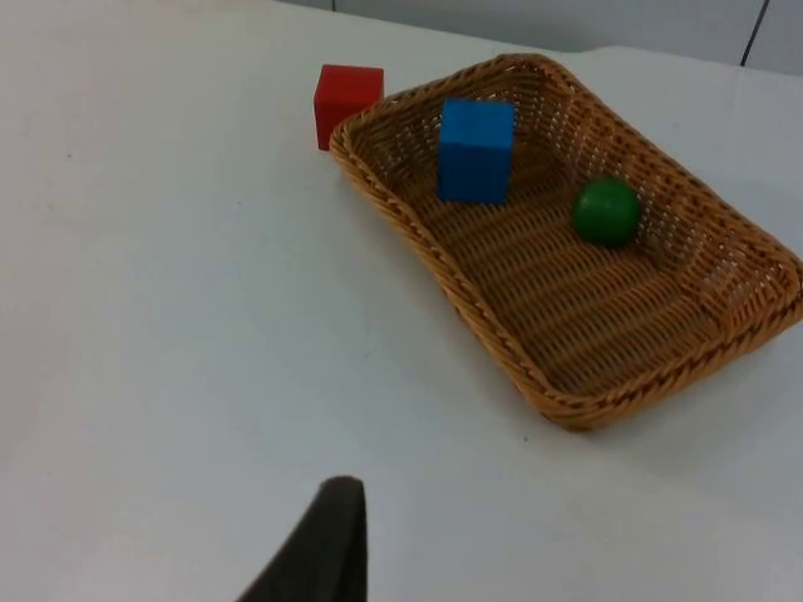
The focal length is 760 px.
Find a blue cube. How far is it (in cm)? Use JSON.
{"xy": [476, 149], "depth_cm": 51.3}
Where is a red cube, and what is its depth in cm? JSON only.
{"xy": [348, 103], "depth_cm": 57.7}
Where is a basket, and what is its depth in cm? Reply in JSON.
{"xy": [427, 257], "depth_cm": 45.4}
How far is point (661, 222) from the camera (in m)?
0.511
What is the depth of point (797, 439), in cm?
44.2
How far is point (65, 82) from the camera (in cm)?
67.8
